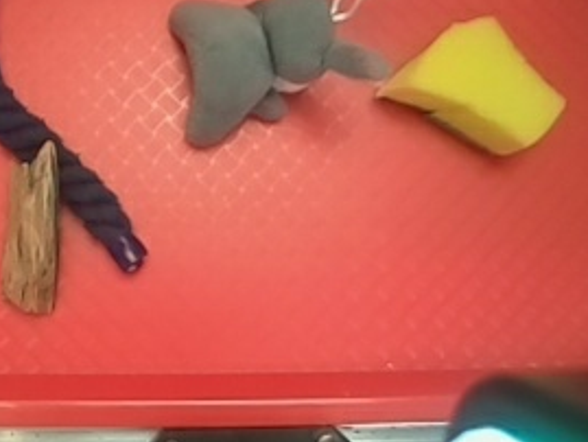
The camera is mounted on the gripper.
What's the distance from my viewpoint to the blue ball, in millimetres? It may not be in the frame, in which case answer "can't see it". can't see it
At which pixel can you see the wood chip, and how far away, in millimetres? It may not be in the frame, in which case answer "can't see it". (31, 233), 259 mm
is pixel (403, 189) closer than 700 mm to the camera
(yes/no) yes
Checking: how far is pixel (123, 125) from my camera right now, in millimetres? Pixel (123, 125) sits about 289 mm away.
